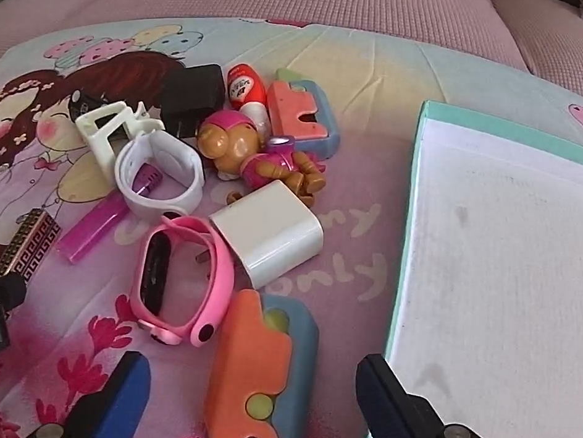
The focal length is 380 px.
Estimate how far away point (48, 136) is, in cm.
28.6
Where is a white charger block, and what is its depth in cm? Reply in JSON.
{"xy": [268, 232], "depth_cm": 17.7}
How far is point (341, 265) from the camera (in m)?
0.189
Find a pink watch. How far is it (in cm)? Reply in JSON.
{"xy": [175, 282], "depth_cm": 19.2}
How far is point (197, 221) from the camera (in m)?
0.178
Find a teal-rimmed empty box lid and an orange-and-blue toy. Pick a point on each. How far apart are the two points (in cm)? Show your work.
Teal-rimmed empty box lid: pixel (552, 304), depth ≈ 15.3 cm
Orange-and-blue toy: pixel (262, 378), depth ≈ 14.4 cm
Gap across the image ≈ 15.7 cm
Depth gap = 15.3 − 14.4 = 0.9 cm
Total distance = √(gap across the image² + depth gap²) = √(15.7² + 0.9²) = 15.7 cm
